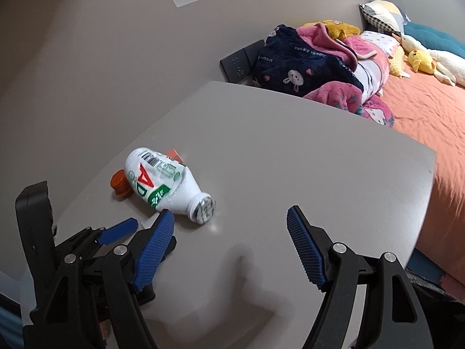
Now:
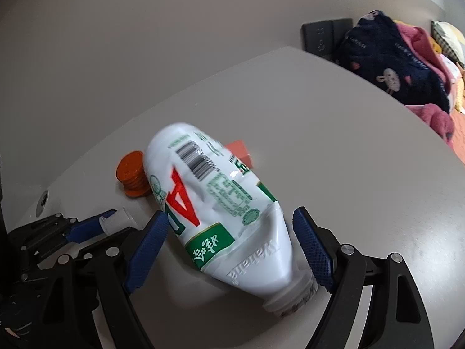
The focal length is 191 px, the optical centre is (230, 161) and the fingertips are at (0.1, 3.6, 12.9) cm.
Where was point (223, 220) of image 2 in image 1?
[165, 181]
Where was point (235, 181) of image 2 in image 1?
[168, 163]
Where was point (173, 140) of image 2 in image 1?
[139, 153]
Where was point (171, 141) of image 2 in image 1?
[138, 153]
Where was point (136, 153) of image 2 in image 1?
[119, 171]
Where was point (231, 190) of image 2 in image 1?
[167, 167]
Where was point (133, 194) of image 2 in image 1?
[122, 195]
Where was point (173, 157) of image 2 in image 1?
[140, 159]
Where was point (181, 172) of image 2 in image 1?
[144, 165]
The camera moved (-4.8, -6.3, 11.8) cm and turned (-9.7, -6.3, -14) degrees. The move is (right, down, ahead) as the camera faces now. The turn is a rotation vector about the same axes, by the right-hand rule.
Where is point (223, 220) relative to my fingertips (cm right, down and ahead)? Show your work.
Same point in image 1: (165, 181)
Lens distortion: small
Corrected for the turn = (165, 181) rotated by (9.7, 6.3, 14) degrees = (188, 135)
Disparity in y = 135 - 220 = -85 px
Pixels from centre = 135 - 161 = -26 px
Depth = (focal length * move down - pixels from centre * move ahead) / disparity = (191 * (-6.3) - (-26) * 11.8) / (-85) = (-1203.3 - (-306.8)) / (-85) = -896.5 / (-85) = 10.5 cm
Right of the camera = (x - centre x) * depth / focal length = (223 - 230) * 10.5 / 191 = -0.4 cm
Down from the camera = (y - centre y) * depth / focal length = (220 - 161) * 10.5 / 191 = 3.2 cm
From the fingertips = (right, down, depth) - fingertips = (-0.4, 3.2, 10.5) - (0.1, 3.6, 12.9) = (-0.5, -0.4, -2.4) cm
Would closing now pinch that exact spot? yes
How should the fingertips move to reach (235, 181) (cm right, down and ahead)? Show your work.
Same point in image 1: (168, 163)
Lens distortion: small
Corrected for the turn = (168, 163) rotated by (9.7, 6.3, 14) degrees = (195, 119)
Disparity in y = 119 - 181 = -62 px
Pixels from centre = 119 - 161 = -42 px
Depth = (focal length * move down - pixels from centre * move ahead) / disparity = (191 * (-6.3) - (-42) * 11.8) / (-62) = (-1203.3 - (-495.6)) / (-62) = -707.7 / (-62) = 11.4 cm
Right of the camera = (x - centre x) * depth / focal length = (235 - 230) * 11.4 / 191 = 0.3 cm
Down from the camera = (y - centre y) * depth / focal length = (181 - 161) * 11.4 / 191 = 1.2 cm
From the fingertips = (right, down, depth) - fingertips = (0.3, 1.2, 11.4) - (0.1, 3.6, 12.9) = (0.2, -2.4, -1.5) cm
Would closing now pinch that exact spot? no
